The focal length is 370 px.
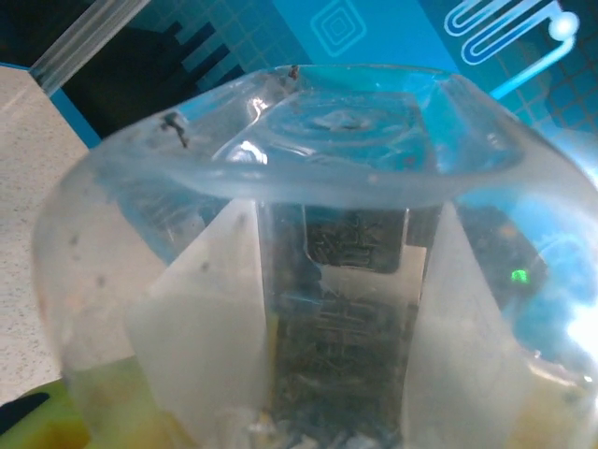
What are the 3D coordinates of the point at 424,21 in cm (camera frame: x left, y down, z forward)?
(-20.1, -32.4, 57.6)

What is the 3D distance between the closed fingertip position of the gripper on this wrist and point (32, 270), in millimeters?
449

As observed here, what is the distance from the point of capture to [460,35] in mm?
571

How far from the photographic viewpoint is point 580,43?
1.794ft

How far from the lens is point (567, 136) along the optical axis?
1.913ft

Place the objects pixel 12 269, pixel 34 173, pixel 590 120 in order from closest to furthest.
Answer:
1. pixel 12 269
2. pixel 34 173
3. pixel 590 120

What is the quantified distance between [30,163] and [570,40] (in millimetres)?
818

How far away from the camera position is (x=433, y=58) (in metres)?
0.587

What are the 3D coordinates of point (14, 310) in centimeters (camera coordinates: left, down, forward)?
(30.3, 9.2, 38.3)

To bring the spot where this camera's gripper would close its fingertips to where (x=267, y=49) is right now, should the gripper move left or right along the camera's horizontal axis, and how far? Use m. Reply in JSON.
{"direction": "left", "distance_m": 0.055}

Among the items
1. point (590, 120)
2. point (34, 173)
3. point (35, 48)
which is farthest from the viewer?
point (35, 48)

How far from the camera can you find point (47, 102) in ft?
2.017

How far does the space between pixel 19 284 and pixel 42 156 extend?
227mm

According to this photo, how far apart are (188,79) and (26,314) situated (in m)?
0.459

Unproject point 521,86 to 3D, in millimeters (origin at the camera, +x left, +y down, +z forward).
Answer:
(-356, -219, 574)

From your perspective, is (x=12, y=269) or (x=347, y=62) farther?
(x=347, y=62)

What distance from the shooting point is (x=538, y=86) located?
1.869 feet

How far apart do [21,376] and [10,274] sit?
0.115 metres

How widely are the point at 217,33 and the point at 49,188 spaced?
1.220 ft

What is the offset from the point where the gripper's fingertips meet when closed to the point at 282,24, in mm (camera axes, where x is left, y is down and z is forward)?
(29, -372, 520)

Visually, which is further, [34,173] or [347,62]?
[347,62]

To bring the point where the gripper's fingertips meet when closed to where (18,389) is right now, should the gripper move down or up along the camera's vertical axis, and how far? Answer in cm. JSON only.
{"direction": "down", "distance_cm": 12.4}

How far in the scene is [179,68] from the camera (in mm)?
654

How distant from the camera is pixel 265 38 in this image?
2.042 ft

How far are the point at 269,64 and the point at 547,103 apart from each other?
45.9cm

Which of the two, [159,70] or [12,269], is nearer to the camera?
[12,269]

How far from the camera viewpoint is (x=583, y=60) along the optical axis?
55.2 centimetres
